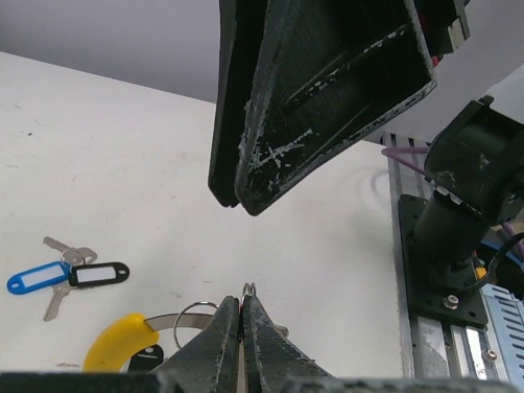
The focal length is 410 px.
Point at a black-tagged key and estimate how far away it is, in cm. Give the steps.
Location: (102, 274)
Edge pixels: (68, 278), (130, 271)
Apparent span = √((130 - 68)² + (278 - 271)²) = 62 px
True span ≈ 4.9 cm
Depth = focal length × true span / apparent span = 410 × 4.9 / 62 = 32.4 cm
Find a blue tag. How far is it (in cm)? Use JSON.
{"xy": [49, 274], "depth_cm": 32.7}
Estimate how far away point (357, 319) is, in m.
0.349
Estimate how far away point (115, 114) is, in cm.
56.0
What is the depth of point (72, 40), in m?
0.691
